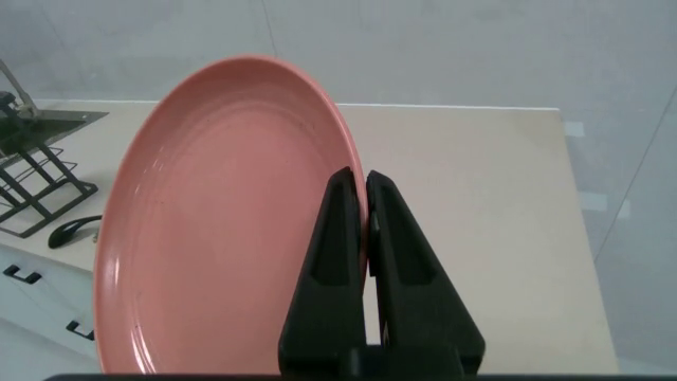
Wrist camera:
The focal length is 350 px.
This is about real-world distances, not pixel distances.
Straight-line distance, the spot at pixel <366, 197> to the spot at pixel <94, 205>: 29.0 inches.
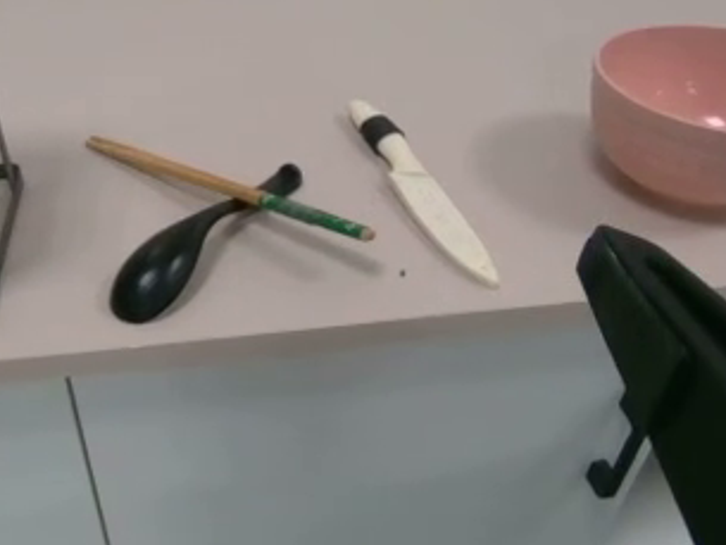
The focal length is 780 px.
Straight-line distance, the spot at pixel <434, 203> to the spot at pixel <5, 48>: 16.6 inches.
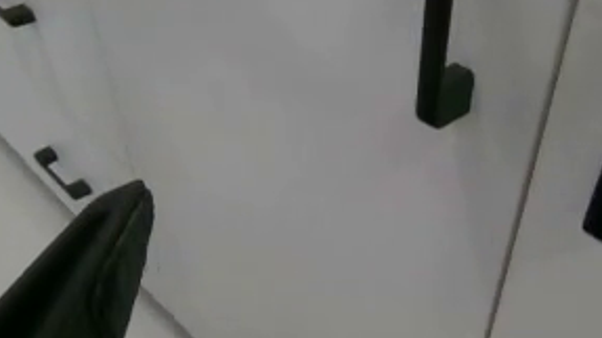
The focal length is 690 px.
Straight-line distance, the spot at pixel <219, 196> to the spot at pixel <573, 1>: 13.6 inches.
